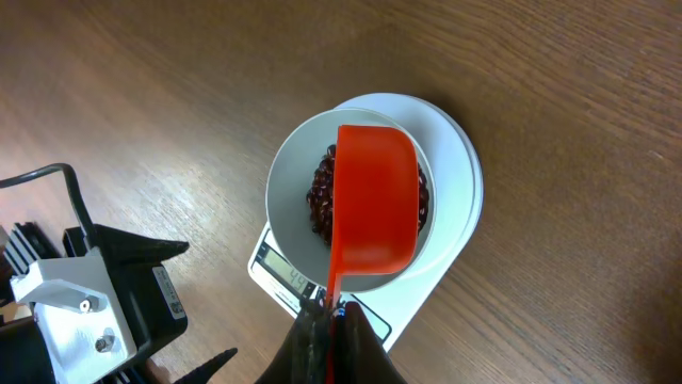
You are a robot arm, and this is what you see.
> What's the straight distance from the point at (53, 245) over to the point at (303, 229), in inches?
19.0 in
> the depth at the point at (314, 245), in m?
0.267 m
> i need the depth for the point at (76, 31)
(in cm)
50.0 cm
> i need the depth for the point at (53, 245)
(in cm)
52.3 cm
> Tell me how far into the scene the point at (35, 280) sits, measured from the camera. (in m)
0.150 m
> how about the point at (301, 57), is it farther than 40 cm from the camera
no
